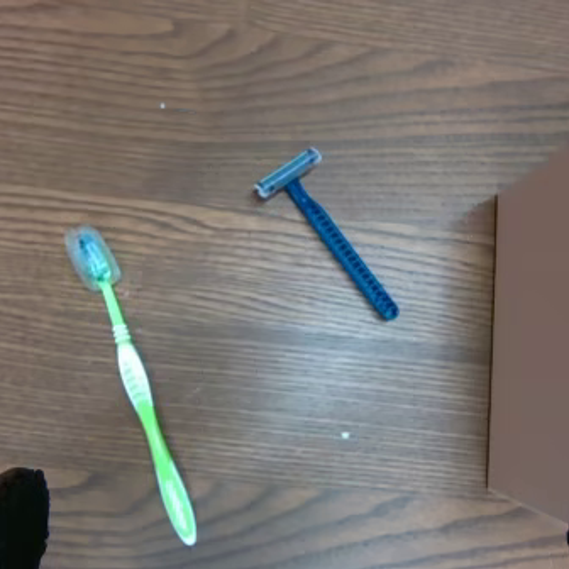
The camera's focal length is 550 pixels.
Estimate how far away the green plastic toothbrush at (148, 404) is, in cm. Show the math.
Physical span ≈ 17.9 cm
Endpoints: (81, 227), (196, 530)
Span in the image = sqrt((196 - 81)^2 + (530 - 227)^2) = 324 px
Distance from the camera = focal length * physical span / span in the image = 550 * 17.9 / 324 = 30.4 cm
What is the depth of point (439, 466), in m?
0.327
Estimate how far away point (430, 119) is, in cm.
35.8
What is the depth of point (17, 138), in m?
0.330
